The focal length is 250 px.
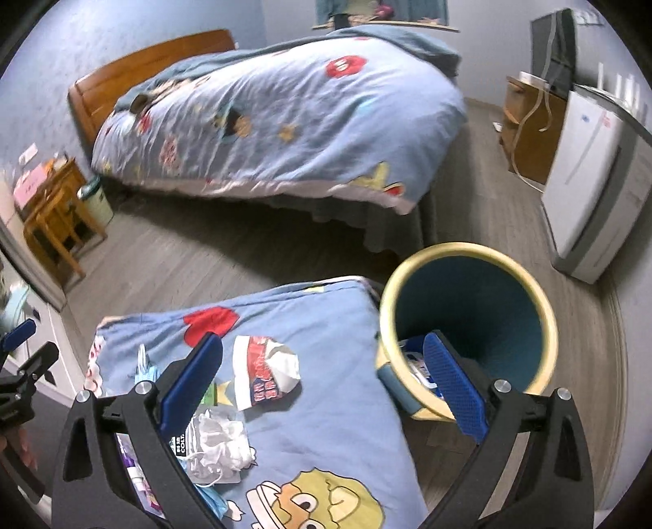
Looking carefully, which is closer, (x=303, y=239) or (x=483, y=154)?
(x=303, y=239)

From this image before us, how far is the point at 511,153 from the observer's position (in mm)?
928

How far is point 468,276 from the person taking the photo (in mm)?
358

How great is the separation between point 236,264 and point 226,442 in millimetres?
583

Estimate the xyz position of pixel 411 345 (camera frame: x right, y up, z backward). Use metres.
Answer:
(0.169, -0.151, -0.440)

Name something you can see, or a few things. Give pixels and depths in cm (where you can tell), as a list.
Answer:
- large bed [277, 106]: 43.0 cm
- white appliance [591, 179]
- red-and-white wrapper [265, 370]: 26.8 cm
- wooden cabinet [526, 130]
- small white bin [96, 202]
- blue cartoon-print cover [334, 407]: 24.8 cm

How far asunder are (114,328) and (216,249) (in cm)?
49.0

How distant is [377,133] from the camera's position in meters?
0.295

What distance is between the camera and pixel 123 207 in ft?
3.902

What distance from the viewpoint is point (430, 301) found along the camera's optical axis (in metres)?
0.399

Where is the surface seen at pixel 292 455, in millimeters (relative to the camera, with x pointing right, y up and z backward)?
(-33, -207, -216)

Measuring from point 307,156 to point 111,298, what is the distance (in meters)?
0.912

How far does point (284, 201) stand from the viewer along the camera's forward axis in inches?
23.68

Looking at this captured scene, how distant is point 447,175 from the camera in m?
0.954

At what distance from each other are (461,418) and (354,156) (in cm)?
33.1

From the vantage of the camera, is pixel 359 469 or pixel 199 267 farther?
pixel 199 267

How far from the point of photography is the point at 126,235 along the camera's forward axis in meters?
0.967
